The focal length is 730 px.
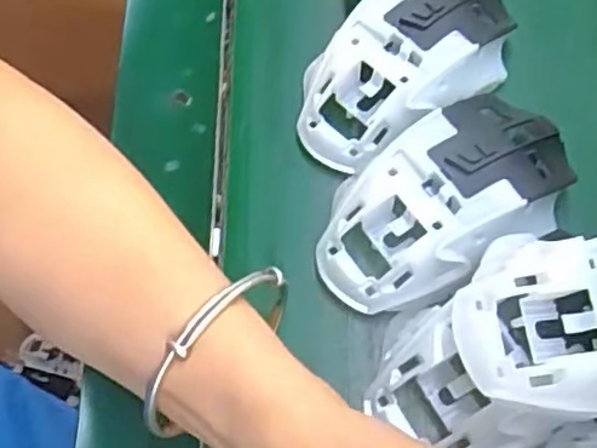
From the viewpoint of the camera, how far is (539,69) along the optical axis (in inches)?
14.20

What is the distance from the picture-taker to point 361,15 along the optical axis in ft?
1.059

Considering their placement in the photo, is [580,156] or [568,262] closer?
[568,262]

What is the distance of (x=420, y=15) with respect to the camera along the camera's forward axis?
0.317 m

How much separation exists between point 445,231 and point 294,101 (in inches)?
3.99

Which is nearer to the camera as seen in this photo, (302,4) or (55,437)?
(302,4)

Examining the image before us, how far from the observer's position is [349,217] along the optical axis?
0.989 feet

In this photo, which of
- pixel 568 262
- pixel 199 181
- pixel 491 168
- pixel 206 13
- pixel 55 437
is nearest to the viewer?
pixel 568 262

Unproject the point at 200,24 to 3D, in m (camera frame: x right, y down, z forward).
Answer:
(-0.049, -0.099, 0.360)

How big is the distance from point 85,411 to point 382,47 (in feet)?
0.640

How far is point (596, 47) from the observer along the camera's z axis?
1.205 feet

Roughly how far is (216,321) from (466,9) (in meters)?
0.187

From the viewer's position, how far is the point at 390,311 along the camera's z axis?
304 millimetres

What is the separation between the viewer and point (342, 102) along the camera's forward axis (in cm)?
32.9

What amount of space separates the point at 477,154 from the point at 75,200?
156 mm

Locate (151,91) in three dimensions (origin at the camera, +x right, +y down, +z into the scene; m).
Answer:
(-0.071, -0.064, 0.351)

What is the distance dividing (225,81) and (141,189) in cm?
10.4

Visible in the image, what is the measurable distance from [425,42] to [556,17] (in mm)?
98

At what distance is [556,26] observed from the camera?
0.368 meters

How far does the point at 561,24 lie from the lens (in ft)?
1.214

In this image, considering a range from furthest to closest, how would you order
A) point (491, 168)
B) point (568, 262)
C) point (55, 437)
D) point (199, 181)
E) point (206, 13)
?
point (55, 437), point (206, 13), point (199, 181), point (491, 168), point (568, 262)

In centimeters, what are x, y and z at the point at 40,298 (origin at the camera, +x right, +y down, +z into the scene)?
(-9.2, 2.7, 26.1)
